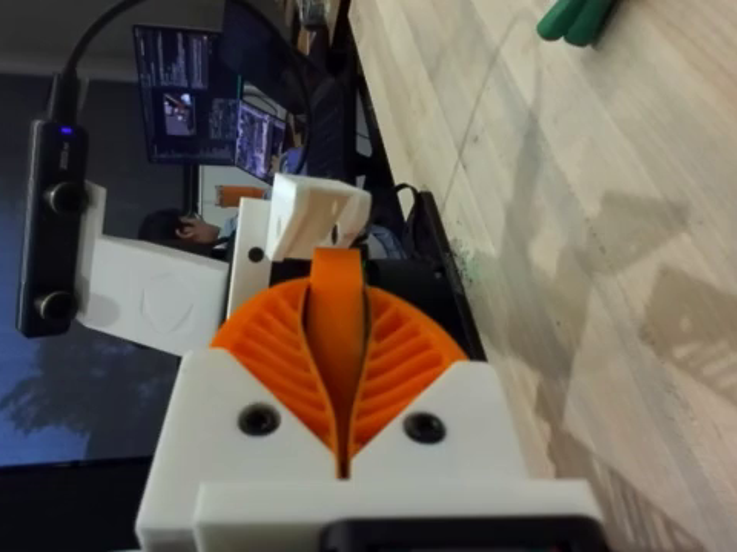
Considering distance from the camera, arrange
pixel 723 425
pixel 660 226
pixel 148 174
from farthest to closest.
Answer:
pixel 148 174 → pixel 660 226 → pixel 723 425

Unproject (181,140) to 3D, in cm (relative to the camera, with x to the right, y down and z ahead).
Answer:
(-63.9, -46.6, 187.7)

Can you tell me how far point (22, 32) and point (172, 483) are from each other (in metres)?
2.78

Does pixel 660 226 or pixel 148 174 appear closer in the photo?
pixel 660 226

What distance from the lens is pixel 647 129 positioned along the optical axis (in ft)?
0.95

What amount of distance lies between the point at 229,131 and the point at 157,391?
0.96 metres

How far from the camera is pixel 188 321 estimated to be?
12.70 inches

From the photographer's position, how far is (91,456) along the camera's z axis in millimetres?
1804

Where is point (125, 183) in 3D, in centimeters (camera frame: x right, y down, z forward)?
(-102.7, -39.3, 230.0)

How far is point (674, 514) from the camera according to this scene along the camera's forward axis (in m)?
0.28

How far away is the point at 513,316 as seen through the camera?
40.8 cm

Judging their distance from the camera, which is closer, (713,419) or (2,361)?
(713,419)

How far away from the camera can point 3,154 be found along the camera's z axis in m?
2.17

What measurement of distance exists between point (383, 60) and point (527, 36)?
0.32 m

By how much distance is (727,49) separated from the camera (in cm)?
24.7

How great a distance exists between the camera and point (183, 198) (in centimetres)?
233.9

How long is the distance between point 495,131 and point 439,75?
0.13 m

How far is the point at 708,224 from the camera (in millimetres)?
257

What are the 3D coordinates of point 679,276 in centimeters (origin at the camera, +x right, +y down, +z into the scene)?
(14.4, 0.0, 27.1)

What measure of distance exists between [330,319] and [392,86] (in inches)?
21.77

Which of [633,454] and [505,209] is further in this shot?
[505,209]

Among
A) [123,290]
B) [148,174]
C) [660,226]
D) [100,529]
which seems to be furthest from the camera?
[148,174]

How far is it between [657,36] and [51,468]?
5.784ft
